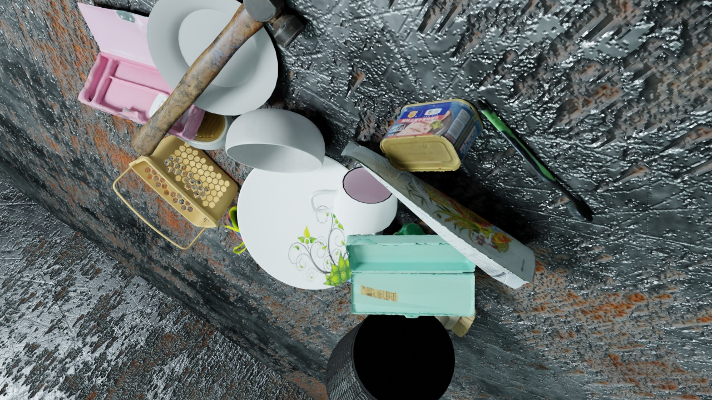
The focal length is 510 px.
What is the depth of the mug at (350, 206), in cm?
71.0
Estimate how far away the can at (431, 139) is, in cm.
56.0
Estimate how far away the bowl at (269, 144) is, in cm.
70.5
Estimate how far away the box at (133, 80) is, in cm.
76.8
